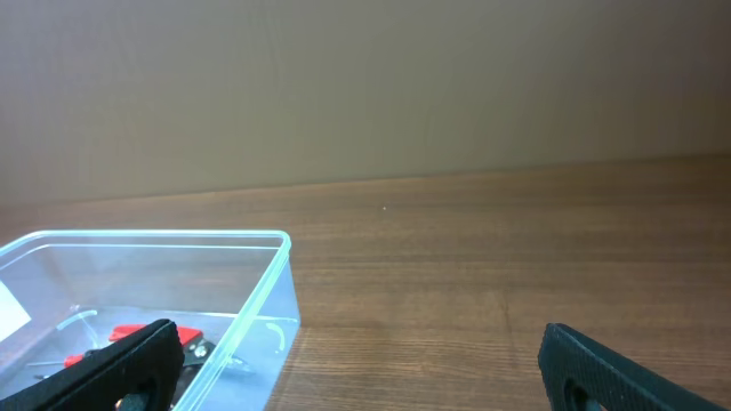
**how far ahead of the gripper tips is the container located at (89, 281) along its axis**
I'd say 26.0 cm.

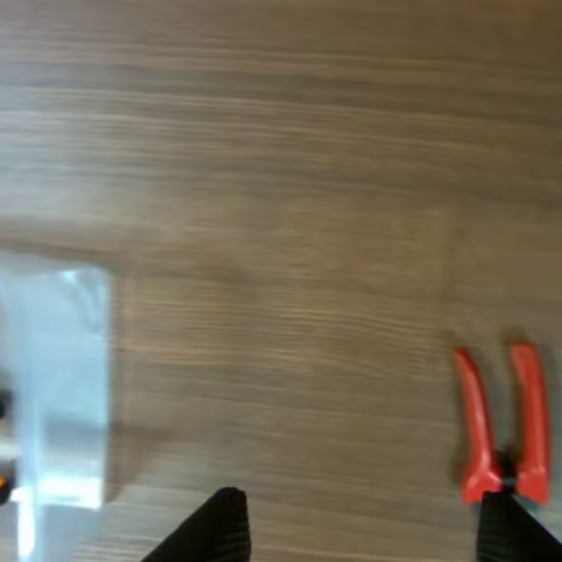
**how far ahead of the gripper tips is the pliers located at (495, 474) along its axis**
I'd say 19.2 cm.

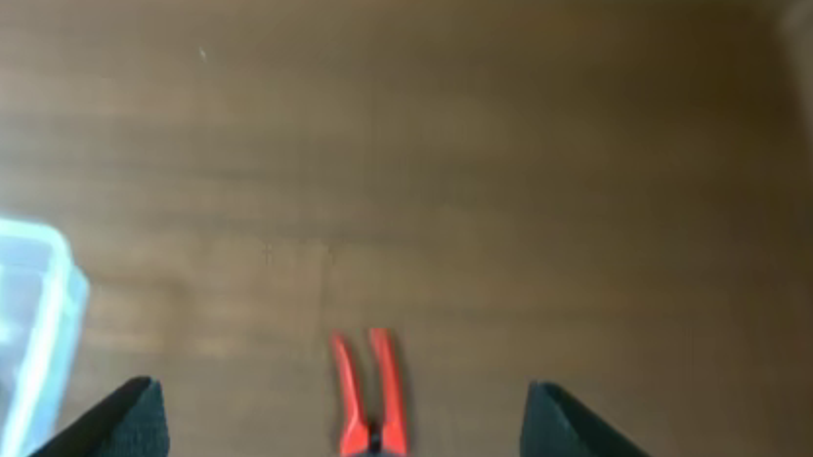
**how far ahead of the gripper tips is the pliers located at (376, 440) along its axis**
I'd say 28.6 cm.

